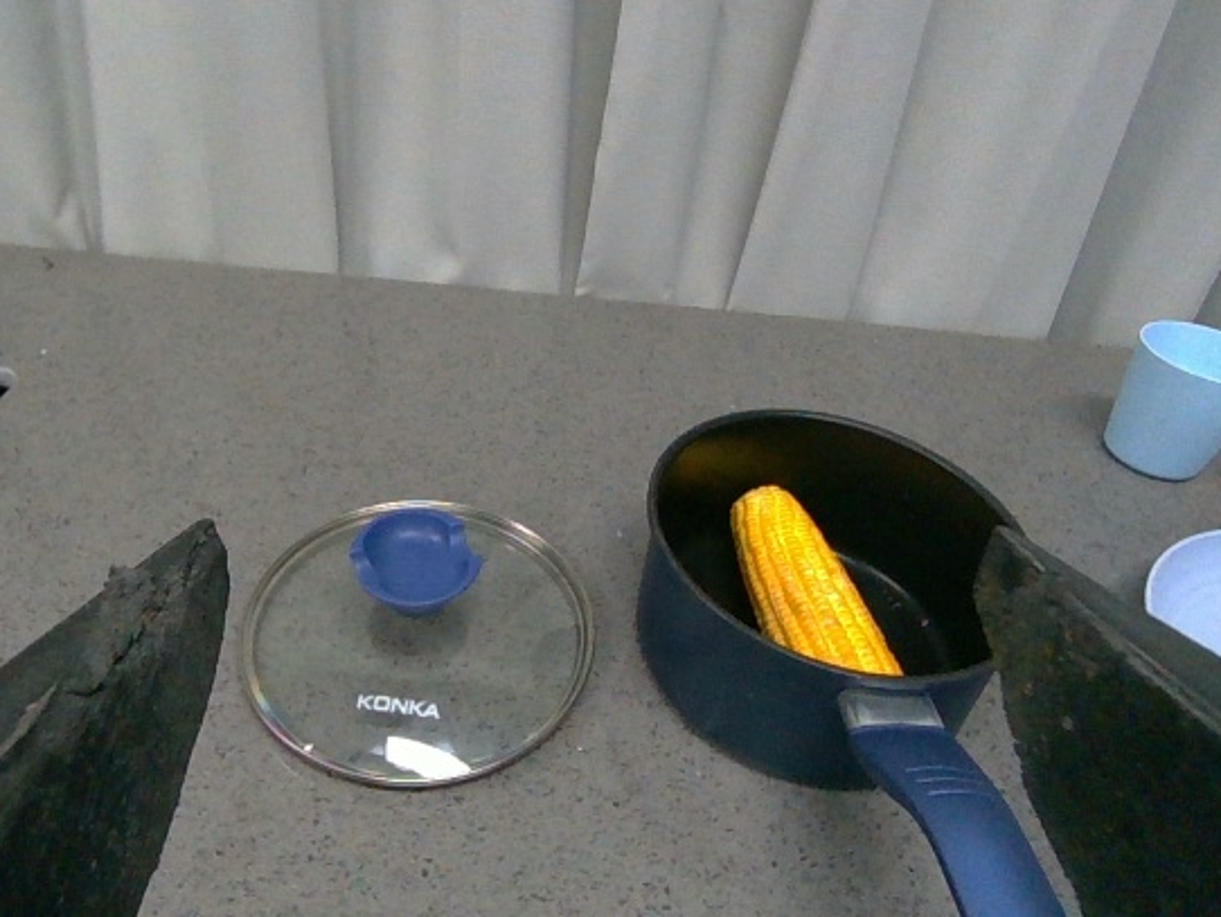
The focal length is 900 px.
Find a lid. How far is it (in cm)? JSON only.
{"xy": [417, 643], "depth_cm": 43.1}
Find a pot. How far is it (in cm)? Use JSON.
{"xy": [787, 704], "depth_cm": 35.1}
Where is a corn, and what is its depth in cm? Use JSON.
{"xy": [809, 584], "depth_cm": 39.8}
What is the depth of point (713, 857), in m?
0.353
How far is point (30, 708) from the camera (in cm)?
6.9
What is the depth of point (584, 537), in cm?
50.8
